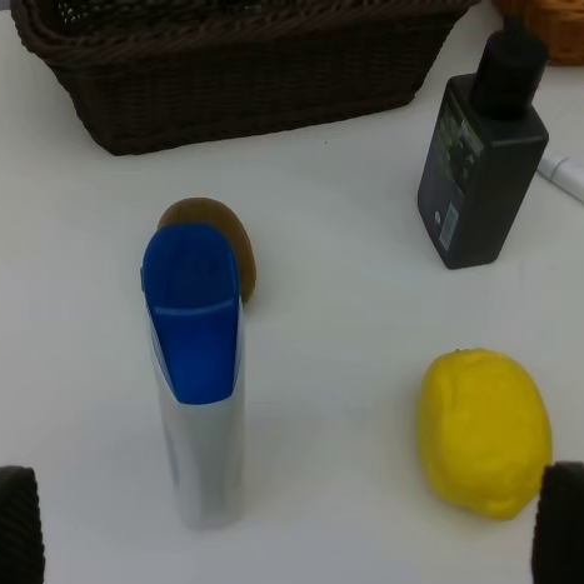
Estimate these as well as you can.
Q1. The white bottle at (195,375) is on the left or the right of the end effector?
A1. Left.

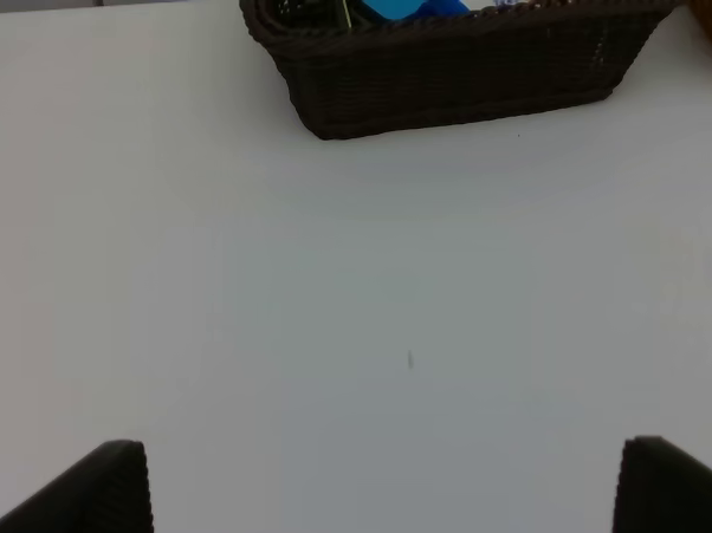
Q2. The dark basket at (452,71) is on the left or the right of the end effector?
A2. Right.

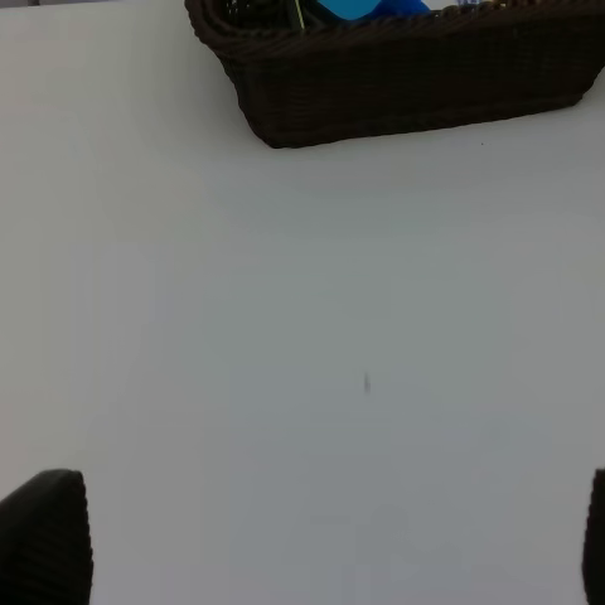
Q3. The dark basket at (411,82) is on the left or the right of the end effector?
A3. Right.

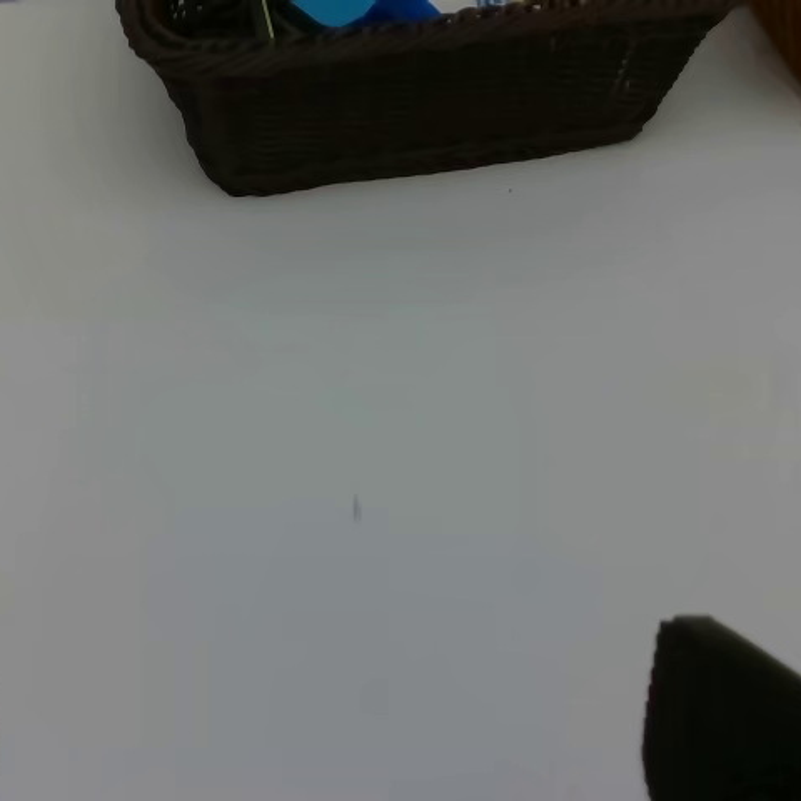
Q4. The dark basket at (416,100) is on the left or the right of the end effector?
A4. Right.

